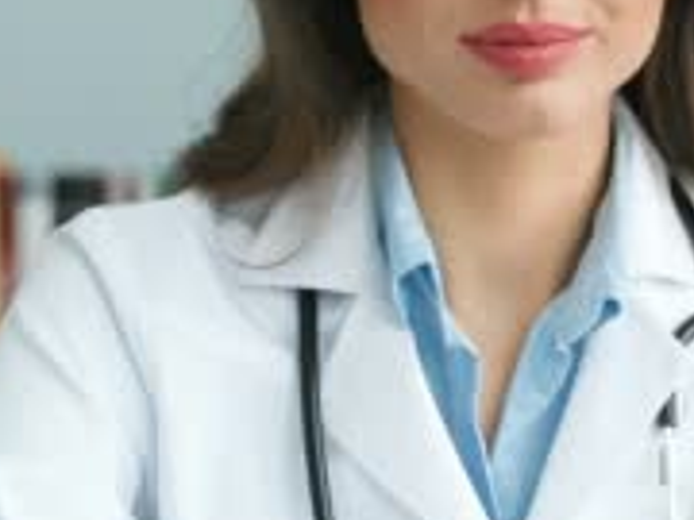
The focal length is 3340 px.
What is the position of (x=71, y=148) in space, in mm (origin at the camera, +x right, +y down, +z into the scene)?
(-328, -133, 3998)

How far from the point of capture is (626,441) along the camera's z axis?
1691 mm

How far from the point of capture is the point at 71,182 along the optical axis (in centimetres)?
379

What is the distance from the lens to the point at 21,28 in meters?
4.02

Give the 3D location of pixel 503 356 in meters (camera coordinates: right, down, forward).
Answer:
(0.08, 0.05, 1.75)

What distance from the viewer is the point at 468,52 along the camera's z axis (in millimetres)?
1652

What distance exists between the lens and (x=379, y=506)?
1679mm

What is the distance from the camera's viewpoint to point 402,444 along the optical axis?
1.67 meters

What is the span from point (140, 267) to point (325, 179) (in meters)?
0.12

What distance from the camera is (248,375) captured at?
1.71m

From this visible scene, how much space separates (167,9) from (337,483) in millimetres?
2350

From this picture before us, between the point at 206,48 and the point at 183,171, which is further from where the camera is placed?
the point at 206,48

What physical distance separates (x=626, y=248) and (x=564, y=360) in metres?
0.07

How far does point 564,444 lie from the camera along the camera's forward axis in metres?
1.69

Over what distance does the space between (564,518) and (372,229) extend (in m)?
0.19

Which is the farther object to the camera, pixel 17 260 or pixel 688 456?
pixel 17 260

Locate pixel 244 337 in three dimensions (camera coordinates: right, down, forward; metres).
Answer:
(-0.05, 0.04, 1.72)

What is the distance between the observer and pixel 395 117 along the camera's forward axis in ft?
5.90

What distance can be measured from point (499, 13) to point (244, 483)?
270 mm

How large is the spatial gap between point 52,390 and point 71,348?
3 centimetres
